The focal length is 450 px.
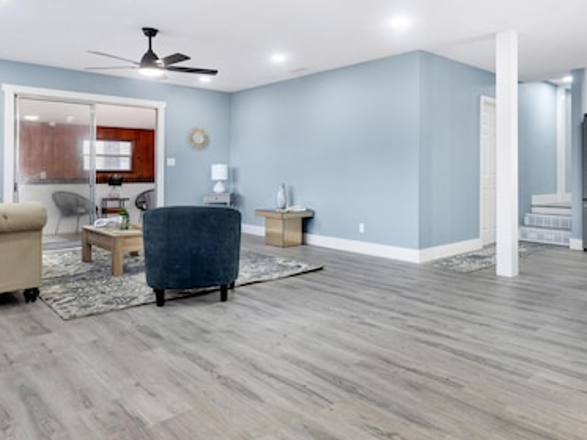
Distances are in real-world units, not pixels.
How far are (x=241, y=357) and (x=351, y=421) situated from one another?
39.4 inches

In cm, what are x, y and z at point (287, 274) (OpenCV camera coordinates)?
(-3, 57, 508)

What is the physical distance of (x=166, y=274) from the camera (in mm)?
4038

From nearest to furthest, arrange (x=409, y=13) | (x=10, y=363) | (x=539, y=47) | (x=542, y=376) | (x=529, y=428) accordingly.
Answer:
(x=529, y=428) → (x=542, y=376) → (x=10, y=363) → (x=409, y=13) → (x=539, y=47)

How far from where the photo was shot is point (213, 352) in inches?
120

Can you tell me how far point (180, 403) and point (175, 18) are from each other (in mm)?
3798

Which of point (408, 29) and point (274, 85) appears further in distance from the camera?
point (274, 85)

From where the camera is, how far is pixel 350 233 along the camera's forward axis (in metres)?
6.55

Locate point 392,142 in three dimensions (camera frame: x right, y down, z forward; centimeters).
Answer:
(133, -104, 583)

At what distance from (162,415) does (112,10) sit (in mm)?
3883

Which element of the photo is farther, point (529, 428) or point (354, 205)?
point (354, 205)

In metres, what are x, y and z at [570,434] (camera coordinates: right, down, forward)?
(1.20, 0.93, 1.88)

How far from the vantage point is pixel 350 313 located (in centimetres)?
371

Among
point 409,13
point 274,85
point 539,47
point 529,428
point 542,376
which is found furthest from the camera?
point 274,85

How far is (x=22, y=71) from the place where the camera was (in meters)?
7.03

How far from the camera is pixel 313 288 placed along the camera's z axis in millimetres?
4519

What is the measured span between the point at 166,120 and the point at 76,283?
4.06 m

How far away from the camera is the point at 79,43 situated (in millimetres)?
5857

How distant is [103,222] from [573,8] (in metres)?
5.74

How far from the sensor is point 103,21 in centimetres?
494

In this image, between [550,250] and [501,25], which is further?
[550,250]

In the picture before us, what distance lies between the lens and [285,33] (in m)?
5.03

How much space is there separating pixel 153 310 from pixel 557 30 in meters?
4.84
